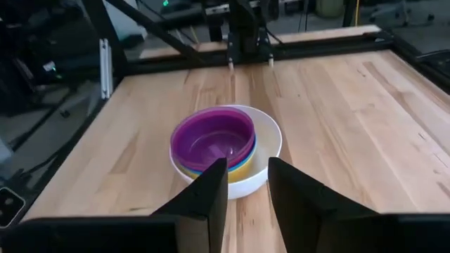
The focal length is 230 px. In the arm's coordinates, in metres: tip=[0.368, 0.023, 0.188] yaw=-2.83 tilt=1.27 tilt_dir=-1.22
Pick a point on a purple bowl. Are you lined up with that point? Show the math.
Purple bowl: pixel (213, 140)
Going straight down, the gripper lands: below the picture
Error right in the picture ≈ -0.054 m
Error up in the picture ≈ 0.198 m
Picture right, in the arm's axes = (cos(yaw), sin(yaw)) = (cos(-2.83), sin(-2.83)) = (-0.952, -0.307)
Picture up, in the arm's axes = (-sin(yaw), cos(yaw)) = (0.307, -0.952)
Move = error right · picture right + error up · picture up = -0.054 · (-0.952, -0.307) + 0.198 · (0.307, -0.952) = (0.112, -0.172) m
Goal = tip + move = (0.368, 0.023) + (0.112, -0.172) = (0.480, -0.149) m
Length of the move = √(0.112² + (-0.172)²) = 0.205 m
Lined up (within 0.02 m)? 0.205 ≥ 0.02, so no
